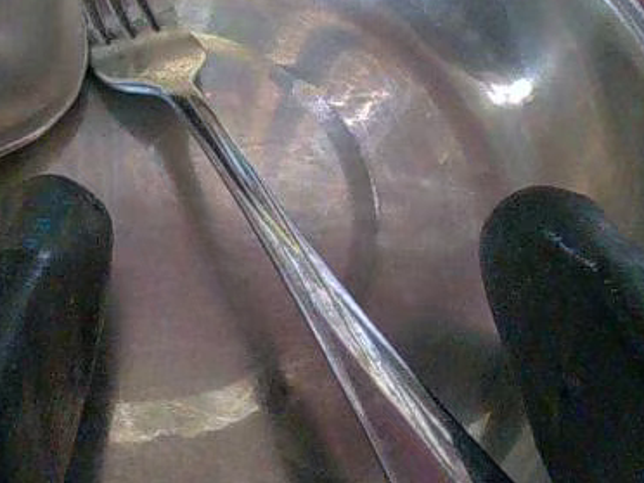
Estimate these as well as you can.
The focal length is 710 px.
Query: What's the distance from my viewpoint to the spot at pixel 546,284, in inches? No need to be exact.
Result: Around 3 in.
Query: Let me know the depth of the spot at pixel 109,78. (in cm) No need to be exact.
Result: Around 13 cm.
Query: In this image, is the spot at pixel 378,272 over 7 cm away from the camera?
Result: Yep
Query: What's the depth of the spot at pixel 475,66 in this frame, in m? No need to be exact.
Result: 0.15 m.
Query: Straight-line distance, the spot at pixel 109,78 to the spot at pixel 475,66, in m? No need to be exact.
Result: My estimate is 0.07 m.
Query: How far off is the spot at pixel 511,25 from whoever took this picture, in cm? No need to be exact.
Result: 14 cm.
